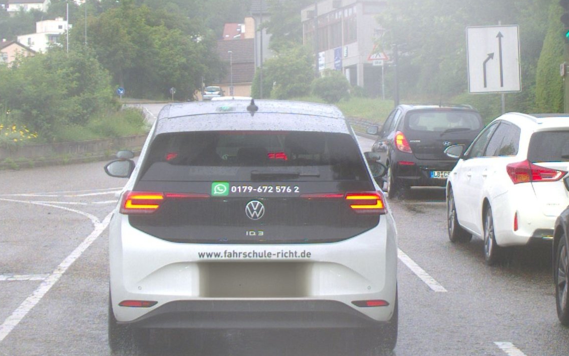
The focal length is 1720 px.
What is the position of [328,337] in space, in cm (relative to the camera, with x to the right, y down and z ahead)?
(25, 89, 976)

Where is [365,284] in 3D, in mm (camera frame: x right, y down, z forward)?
(456, 601, 9793)

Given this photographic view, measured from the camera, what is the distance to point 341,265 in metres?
9.74

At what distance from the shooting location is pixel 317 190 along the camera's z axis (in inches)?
389

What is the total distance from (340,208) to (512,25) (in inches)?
1249

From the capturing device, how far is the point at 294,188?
384 inches

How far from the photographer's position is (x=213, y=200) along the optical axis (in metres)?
9.81

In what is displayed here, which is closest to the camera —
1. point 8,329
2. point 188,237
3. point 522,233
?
point 188,237

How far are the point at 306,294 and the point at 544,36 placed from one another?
3343cm

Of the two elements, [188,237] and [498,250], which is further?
[498,250]

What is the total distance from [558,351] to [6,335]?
364cm

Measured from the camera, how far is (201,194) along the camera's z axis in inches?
386

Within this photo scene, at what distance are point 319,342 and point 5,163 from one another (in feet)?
85.3

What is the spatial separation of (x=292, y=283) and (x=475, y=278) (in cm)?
600

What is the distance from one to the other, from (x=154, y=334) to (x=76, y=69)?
28.5 m

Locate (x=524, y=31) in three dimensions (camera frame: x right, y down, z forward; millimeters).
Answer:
(5688, -3456, 40916)

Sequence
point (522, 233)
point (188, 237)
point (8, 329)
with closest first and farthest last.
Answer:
point (188, 237) → point (8, 329) → point (522, 233)

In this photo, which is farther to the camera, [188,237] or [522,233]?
[522,233]

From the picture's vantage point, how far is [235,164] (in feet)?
32.1

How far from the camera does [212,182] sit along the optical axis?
9894 mm

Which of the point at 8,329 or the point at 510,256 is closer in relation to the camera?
the point at 8,329

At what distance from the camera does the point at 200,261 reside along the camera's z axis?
9.71 metres

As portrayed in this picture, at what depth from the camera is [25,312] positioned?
12591 millimetres
